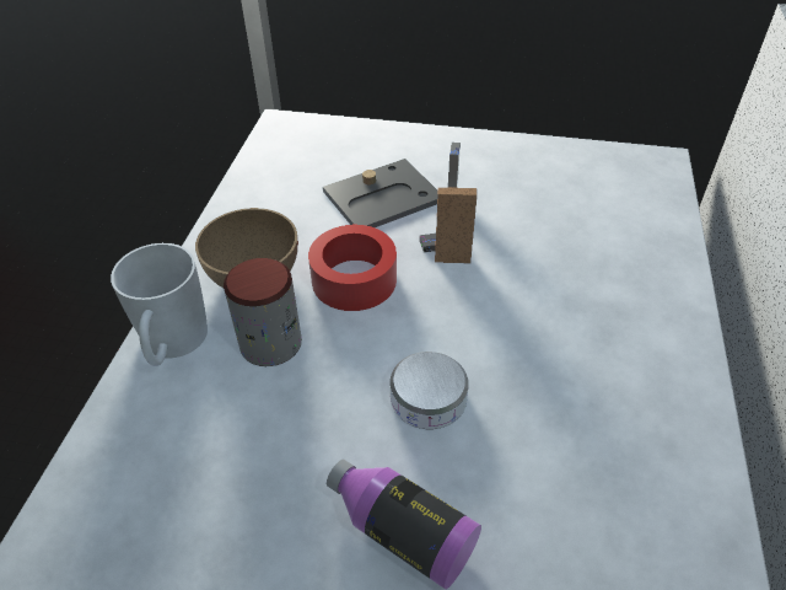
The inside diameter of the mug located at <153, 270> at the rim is 0.085 meters.
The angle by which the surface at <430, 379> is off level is 0 deg.
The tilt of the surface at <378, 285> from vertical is 0 deg.
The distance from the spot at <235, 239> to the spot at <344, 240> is 0.147 meters.
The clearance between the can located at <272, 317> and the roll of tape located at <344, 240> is 0.052 meters.
